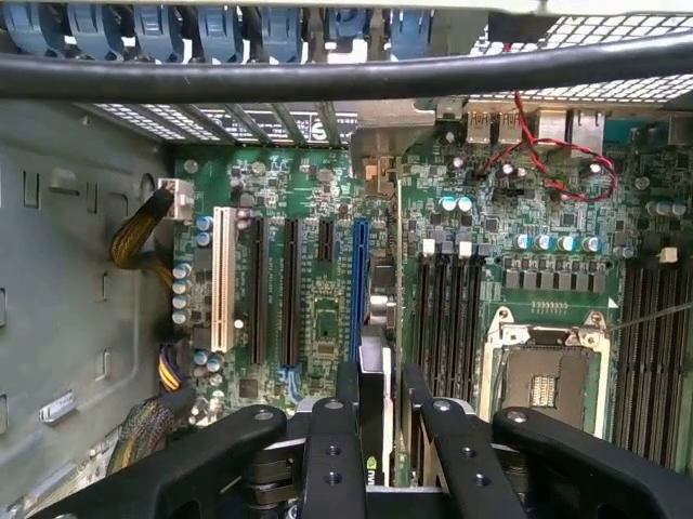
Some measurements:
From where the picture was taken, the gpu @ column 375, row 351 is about 14.9cm away.
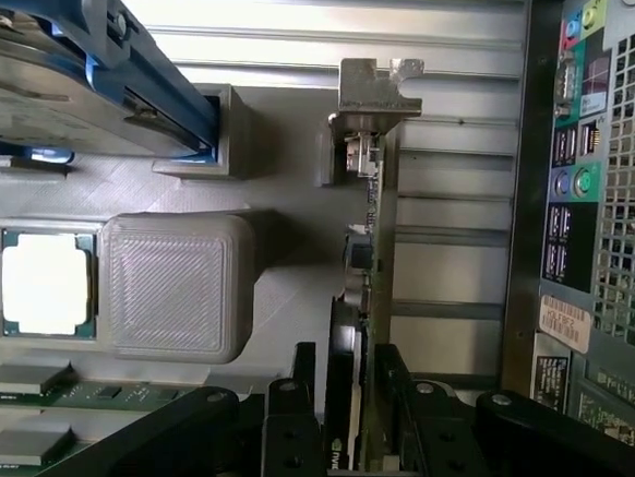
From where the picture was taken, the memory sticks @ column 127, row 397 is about 21.2cm away.
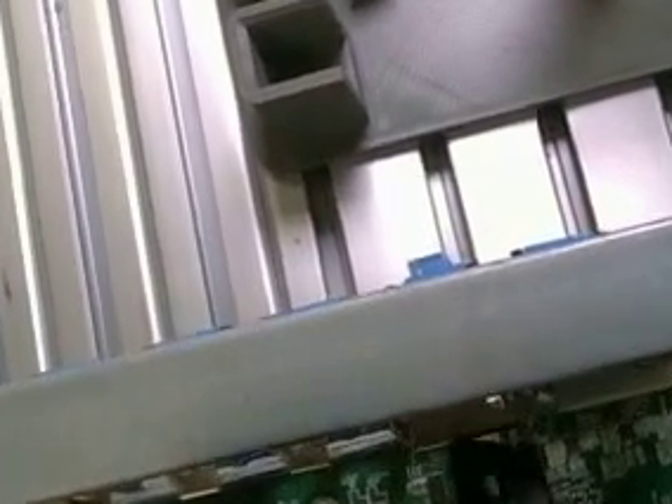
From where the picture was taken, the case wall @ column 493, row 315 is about 11.9cm away.
